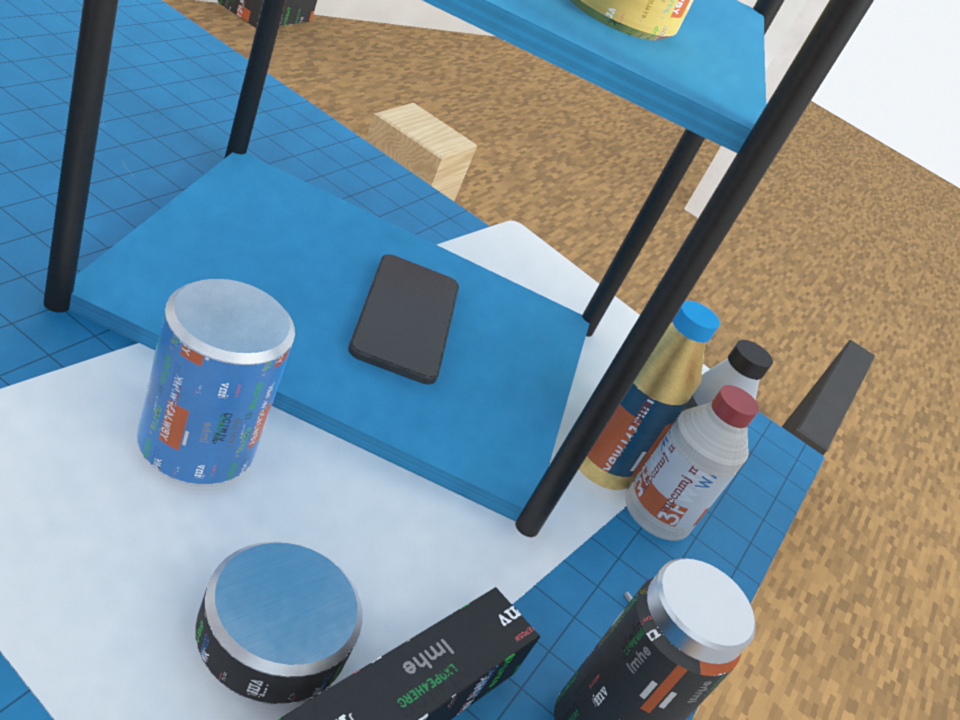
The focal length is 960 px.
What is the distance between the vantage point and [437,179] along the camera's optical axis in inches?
77.06

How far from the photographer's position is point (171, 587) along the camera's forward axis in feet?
1.748

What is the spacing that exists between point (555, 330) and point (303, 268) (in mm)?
227

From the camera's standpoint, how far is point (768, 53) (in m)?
4.777

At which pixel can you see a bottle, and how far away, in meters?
(653,400), 0.684 meters

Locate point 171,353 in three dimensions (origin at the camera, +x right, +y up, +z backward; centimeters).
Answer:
(-17.2, 0.4, -53.7)

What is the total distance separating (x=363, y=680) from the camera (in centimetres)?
48.6

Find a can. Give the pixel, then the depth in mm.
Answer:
[278, 622], 500 mm

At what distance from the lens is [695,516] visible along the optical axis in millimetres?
705

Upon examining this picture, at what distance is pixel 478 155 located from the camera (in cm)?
283.8

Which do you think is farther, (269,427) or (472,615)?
(269,427)

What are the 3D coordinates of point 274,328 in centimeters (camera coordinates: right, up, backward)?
(-11.9, 1.8, -55.8)

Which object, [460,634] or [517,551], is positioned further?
[517,551]

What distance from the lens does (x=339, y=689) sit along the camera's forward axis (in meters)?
0.478

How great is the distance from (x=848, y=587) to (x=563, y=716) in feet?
5.226

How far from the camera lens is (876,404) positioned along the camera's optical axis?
2591 millimetres

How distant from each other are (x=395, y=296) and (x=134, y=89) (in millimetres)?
365

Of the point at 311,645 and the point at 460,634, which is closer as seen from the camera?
the point at 311,645

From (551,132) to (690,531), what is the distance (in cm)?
261.0
